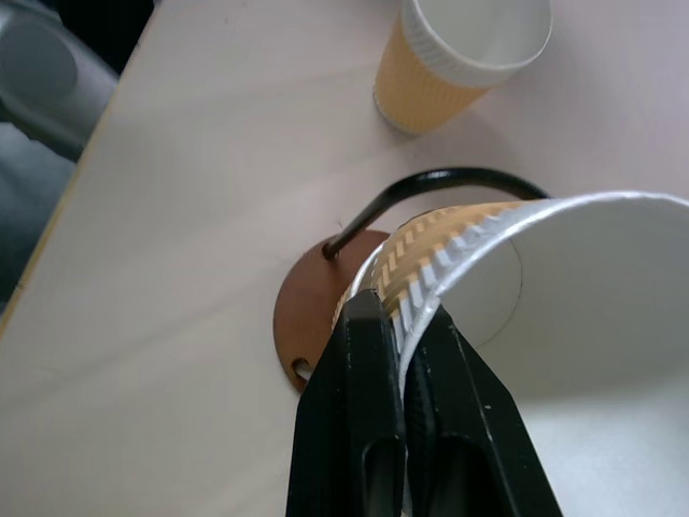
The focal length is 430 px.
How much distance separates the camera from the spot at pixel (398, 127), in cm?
Depth: 26.9 centimeters.
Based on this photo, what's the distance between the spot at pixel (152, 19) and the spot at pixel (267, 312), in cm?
Roughly 18.3 centimeters in a straight line.
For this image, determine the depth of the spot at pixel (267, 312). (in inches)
Looks like 9.3 inches.
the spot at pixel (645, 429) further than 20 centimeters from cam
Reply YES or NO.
NO.
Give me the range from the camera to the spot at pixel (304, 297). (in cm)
23.5 centimeters.
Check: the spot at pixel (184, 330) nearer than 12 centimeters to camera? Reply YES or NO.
NO.
